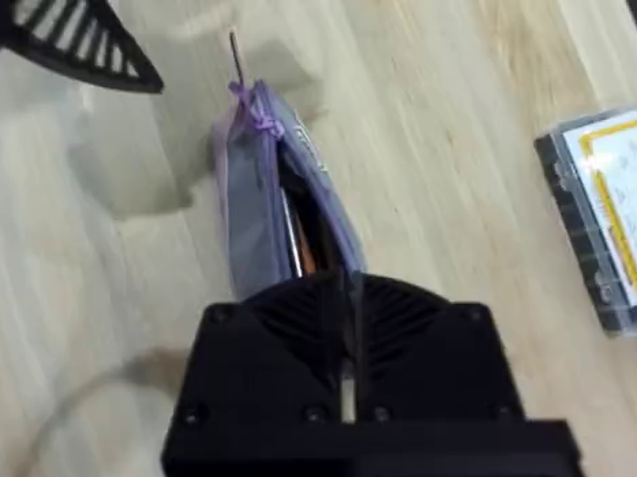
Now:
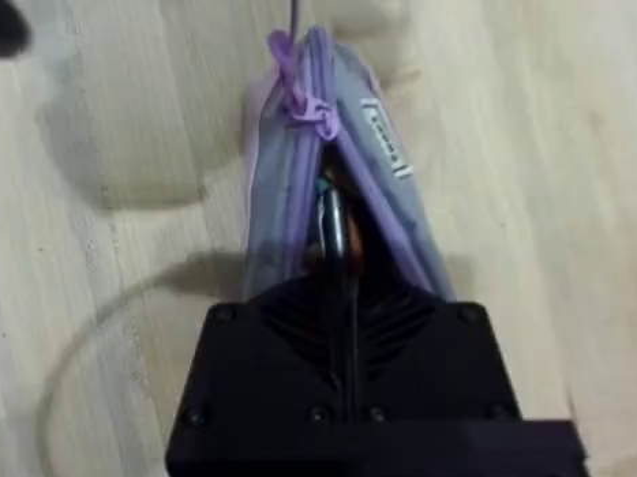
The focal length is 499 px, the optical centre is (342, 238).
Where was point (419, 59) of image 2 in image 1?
[326, 102]
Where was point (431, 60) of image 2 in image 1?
[335, 102]
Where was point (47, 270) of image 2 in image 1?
[71, 268]
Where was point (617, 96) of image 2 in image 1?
[461, 118]
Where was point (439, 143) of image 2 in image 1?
[347, 157]
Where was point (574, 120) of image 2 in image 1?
[435, 136]
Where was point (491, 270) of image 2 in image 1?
[394, 240]
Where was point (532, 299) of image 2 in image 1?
[424, 257]
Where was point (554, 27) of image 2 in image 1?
[413, 77]
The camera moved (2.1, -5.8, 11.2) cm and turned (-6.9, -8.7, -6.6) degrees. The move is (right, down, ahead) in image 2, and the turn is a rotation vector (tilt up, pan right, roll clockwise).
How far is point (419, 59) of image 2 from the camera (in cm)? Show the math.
Match in image 1: (326, 102)
Lens distortion: small
Without the rotation = (326, 102) rotated by (6.9, 8.7, 6.6) degrees = (423, 37)
Disparity in y = 37 - 59 = -22 px
Pixels from centre = 37 - 238 = -201 px
Depth = (focal length × move down - pixels from centre × move ahead) / disparity = (499 × (-5.8) - (-201) × 11.2) / (-22) = (-2894.2 - (-2251.2)) / (-22) = -643 / (-22) = 29.2 cm
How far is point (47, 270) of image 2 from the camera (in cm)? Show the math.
Match in image 1: (71, 268)
Lens distortion: small
Without the rotation = (71, 268) rotated by (6.9, 8.7, 6.6) degrees = (163, 183)
Disparity in x = 163 - 47 = 116 px
Pixels from centre = 163 - 342 = -179 px
Depth = (focal length × move right - pixels from centre × move ahead) / disparity = (499 × 2.1 - (-179) × 11.2) / 116 = (1047.9 - (-2004.8)) / 116 = 3052.7 / 116 = 26.3 cm
